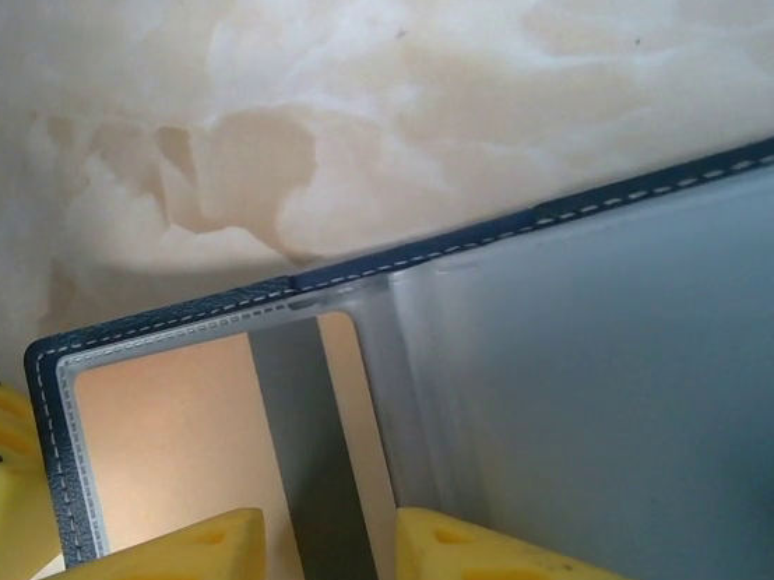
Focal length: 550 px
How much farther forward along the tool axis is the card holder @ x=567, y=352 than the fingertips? Around 7 mm to go.
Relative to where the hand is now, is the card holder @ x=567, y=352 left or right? Right, that's it.
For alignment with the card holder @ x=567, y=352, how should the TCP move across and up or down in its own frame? Move the gripper 37 mm to the right and 31 mm up.
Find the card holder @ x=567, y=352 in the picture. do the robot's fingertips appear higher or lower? In the picture, the robot's fingertips appear lower than the card holder @ x=567, y=352.
